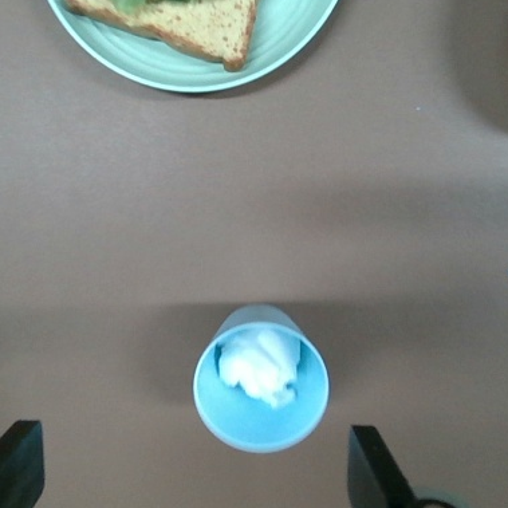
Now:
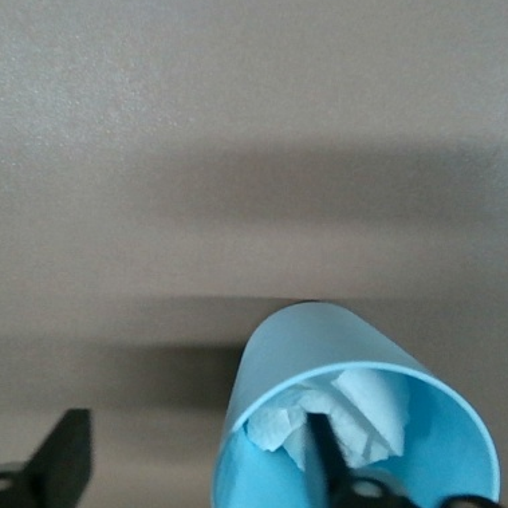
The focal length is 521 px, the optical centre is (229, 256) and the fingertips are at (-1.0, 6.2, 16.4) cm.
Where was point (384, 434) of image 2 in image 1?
[285, 368]
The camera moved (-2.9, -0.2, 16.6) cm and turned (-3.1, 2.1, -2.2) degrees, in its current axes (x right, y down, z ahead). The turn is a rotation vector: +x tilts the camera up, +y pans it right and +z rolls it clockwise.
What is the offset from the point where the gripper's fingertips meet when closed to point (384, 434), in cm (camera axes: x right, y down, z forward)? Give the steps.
Match in image 1: (285, 368)
Lens distortion: small
With the camera's turn undone = (285, 368) rotated by (3.1, -2.1, 2.2) degrees = (262, 340)
Shift in x = 262 - 384 = -122 px
Pixels from centre = 262 - 229 = 33 px
Depth = (focal length * move right - pixels from centre * move ahead) / shift = (521 * (-2.9) - 33 * 16.6) / (-122) = (-1510.9 - 547.8) / (-122) = -2058.7 / (-122) = 16.9 cm
Right of the camera = (x - centre x) * depth / focal length = (384 - 229) * 16.9 / 521 = 5.0 cm
Down from the camera = (y - centre y) * depth / focal length = (434 - 256) * 16.9 / 521 = 5.8 cm
Offset = (right, down, depth) - fingertips = (5.0, 5.8, 16.9) - (-1.0, 6.2, 16.4) = (6.0, -0.4, 0.5) cm
Between the fingers? no
